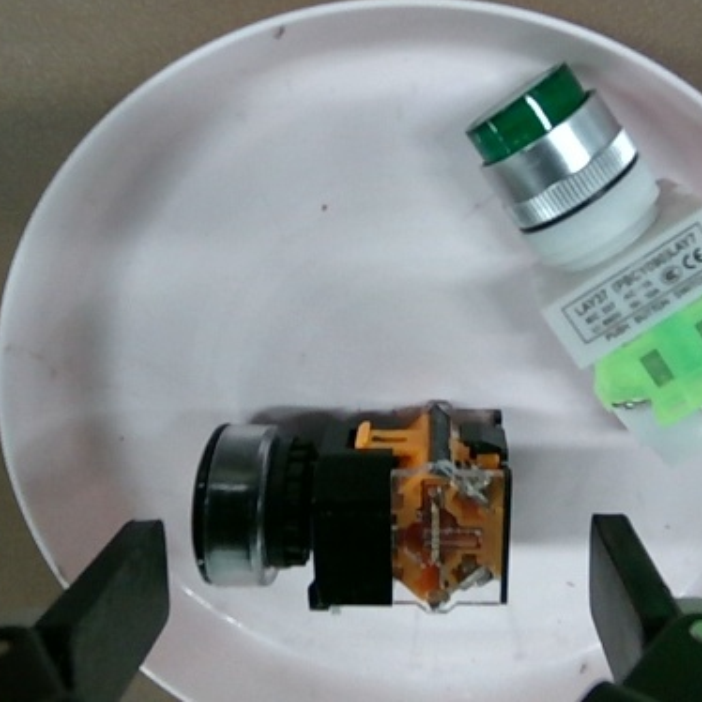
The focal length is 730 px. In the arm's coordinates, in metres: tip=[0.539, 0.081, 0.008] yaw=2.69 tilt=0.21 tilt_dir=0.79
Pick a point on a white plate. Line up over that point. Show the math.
White plate: pixel (252, 213)
Going straight down, the gripper lands at: (382, 534)
Error right in the picture ≈ -0.029 m
Error up in the picture ≈ 0.071 m
Picture right, in the arm's axes = (cos(yaw), sin(yaw)) = (cos(2.69), sin(2.69)) = (-0.900, 0.436)
Picture up, in the arm's axes = (-sin(yaw), cos(yaw)) = (-0.436, -0.900)
Move = error right × picture right + error up × picture up = -0.029 × (-0.900, 0.436) + 0.071 × (-0.436, -0.900) = (-0.005, -0.077) m
Goal = tip + move = (0.539, 0.081) + (-0.005, -0.077) = (0.534, 0.004) m
Distance to move = √((-0.005)² + (-0.077)²) = 0.077 m
Lined up before the move (within 0.02 m)? 0.077 ≥ 0.02, so no
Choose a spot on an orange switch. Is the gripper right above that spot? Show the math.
Orange switch: pixel (365, 511)
Going straight down, the gripper lands at: (382, 534)
Error right in the picture ≈ -0.001 m
Error up in the picture ≈ 0.014 m
Picture right, in the arm's axes = (cos(yaw), sin(yaw)) = (cos(2.69), sin(2.69)) = (-0.900, 0.436)
Picture up, in the arm's axes = (-sin(yaw), cos(yaw)) = (-0.436, -0.900)
Move = error right × picture right + error up × picture up = -0.001 × (-0.900, 0.436) + 0.014 × (-0.436, -0.900) = (-0.005, -0.013) m
Goal = tip + move = (0.539, 0.081) + (-0.005, -0.013) = (0.534, 0.068) m
Distance to move = √((-0.005)² + (-0.013)²) = 0.014 m
Lined up (within 0.02 m)? 0.014 < 0.02, so yes
